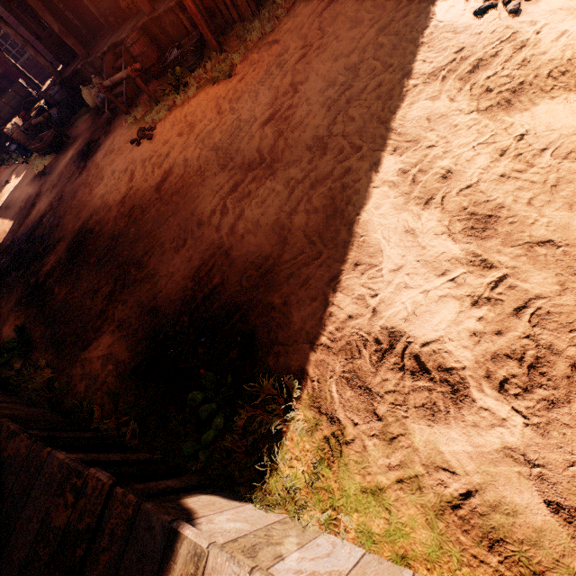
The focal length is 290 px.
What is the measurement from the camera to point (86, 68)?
10.2m

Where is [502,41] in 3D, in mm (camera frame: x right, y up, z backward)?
(2220, 2546, -2979)

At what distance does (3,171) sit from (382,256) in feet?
65.0

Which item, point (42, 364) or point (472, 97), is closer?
point (472, 97)

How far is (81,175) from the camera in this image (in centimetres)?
790

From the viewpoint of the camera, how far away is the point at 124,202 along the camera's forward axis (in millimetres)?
5738

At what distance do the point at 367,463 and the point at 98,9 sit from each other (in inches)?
604

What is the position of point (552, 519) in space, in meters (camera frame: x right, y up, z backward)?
(1.34, -1.18, -1.47)

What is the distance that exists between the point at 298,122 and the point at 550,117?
281 centimetres

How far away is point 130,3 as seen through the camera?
29.2ft

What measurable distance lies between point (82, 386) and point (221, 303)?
7.51 feet

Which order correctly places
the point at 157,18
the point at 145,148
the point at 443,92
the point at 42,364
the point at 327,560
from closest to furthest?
the point at 327,560, the point at 443,92, the point at 42,364, the point at 145,148, the point at 157,18

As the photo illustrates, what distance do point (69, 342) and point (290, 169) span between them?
13.6 feet

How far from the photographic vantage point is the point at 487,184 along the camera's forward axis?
2387 millimetres

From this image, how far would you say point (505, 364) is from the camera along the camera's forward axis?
5.95 ft

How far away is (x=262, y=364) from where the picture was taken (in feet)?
8.71

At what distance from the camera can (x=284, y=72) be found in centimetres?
494

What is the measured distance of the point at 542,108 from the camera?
2451mm

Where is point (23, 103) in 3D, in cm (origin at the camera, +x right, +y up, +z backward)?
(-1181, 823, -1288)

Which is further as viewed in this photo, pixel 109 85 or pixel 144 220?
pixel 109 85

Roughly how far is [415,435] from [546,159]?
2.31 metres

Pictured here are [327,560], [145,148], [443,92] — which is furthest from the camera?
[145,148]

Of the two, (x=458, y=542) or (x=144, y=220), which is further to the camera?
(x=144, y=220)
